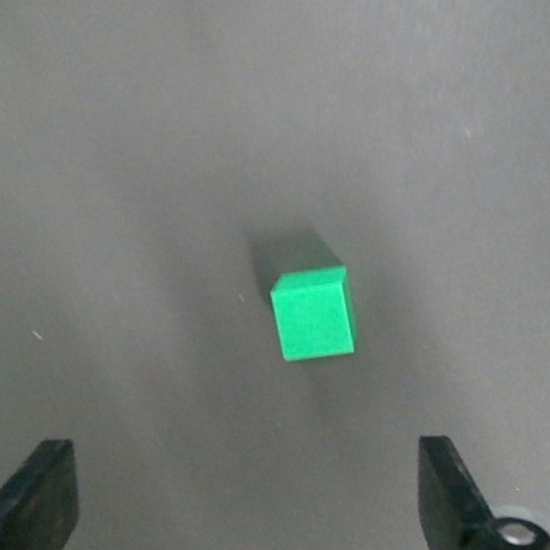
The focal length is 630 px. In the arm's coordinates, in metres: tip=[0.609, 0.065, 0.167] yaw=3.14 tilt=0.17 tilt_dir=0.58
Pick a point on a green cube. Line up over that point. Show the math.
Green cube: pixel (312, 307)
Where the gripper would land: (308, 321)
Error right in the image: about 0.003 m
Error up in the image: about 0.007 m
Image right, in the arm's axes = (cos(yaw), sin(yaw)) = (cos(3.14), sin(3.14)) = (-1.000, 0.002)
Image up, in the arm's axes = (-sin(yaw), cos(yaw)) = (-0.002, -1.000)
Move = error right * image right + error up * image up = 0.003 * (-1.000, 0.002) + 0.007 * (-0.002, -1.000) = (-0.003, -0.007) m
Target = tip + move = (0.609, 0.065) + (-0.003, -0.007) = (0.606, 0.058) m
Length of the move = sqrt((-0.003)^2 + (-0.007)^2) = 0.008 m
Lined up to begin with (within 0.02 m)? 0.008 < 0.02, so yes
